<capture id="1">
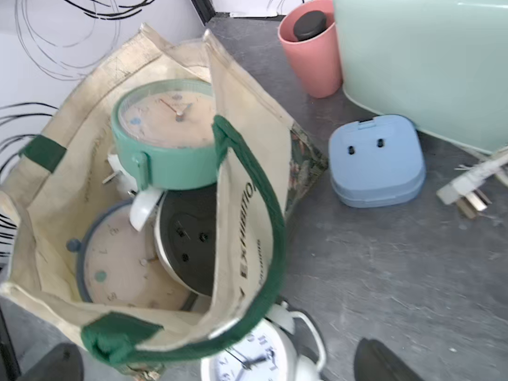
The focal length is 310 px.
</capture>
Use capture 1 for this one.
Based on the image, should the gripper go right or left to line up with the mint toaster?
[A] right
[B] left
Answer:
A
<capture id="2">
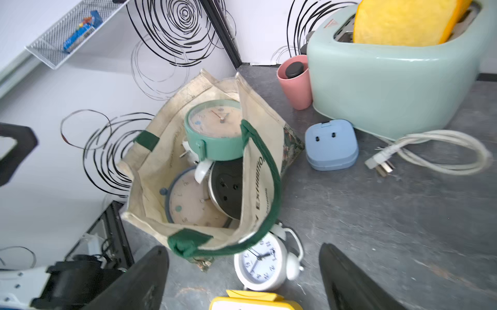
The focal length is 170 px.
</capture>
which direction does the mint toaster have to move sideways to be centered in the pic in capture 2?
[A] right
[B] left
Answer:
B
